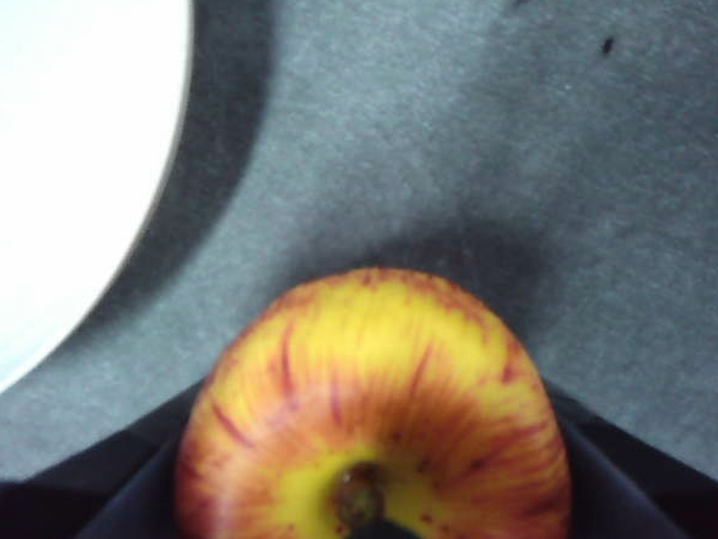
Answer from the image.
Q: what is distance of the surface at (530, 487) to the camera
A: 8.1 cm or so.
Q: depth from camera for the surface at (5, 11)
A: It's roughly 14.0 cm from the lens.
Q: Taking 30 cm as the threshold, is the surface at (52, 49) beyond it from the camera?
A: no
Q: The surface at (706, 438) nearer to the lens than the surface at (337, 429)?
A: no
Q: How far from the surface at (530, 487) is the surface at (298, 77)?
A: About 10.9 cm.
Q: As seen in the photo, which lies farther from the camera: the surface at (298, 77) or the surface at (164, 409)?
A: The surface at (298, 77) is further away.
